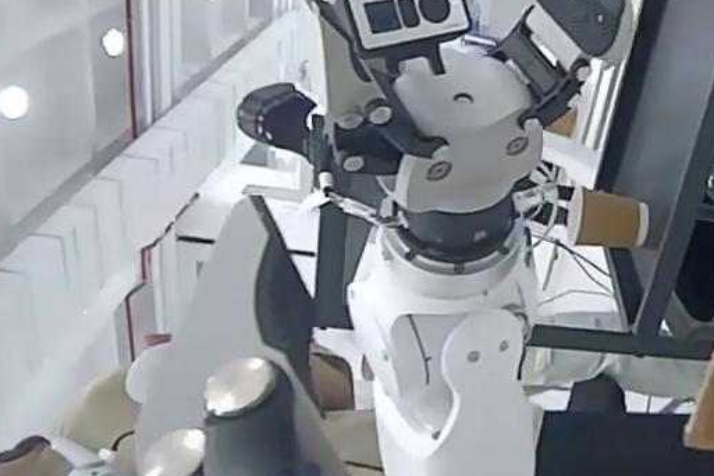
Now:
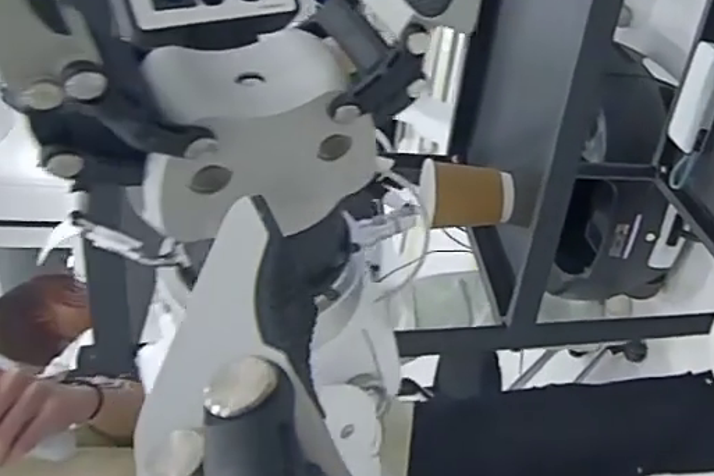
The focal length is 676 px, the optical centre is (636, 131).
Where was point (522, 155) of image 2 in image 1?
[656, 186]
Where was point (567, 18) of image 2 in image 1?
[701, 72]
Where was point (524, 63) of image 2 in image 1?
[665, 107]
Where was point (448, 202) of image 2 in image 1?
[592, 224]
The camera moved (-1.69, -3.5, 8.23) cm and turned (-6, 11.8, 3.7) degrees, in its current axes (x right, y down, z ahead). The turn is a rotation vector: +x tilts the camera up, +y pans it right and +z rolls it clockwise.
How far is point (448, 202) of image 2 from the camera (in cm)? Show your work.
Same point in image 1: (592, 224)
Lens distortion: small
Corrected for the turn = (592, 224) rotated by (6, -11.8, -3.7) degrees = (453, 162)
Parallax in y = 162 - 202 = -40 px
Pixels from centre = 162 - 131 = 31 px
Depth = (focal length * move down - pixels from centre * move ahead) / parallax = (676 * (-3.5) - 31 * 8.23) / (-40) = (-2366 - 255.13) / (-40) = -2621.13 / (-40) = 65.5 cm
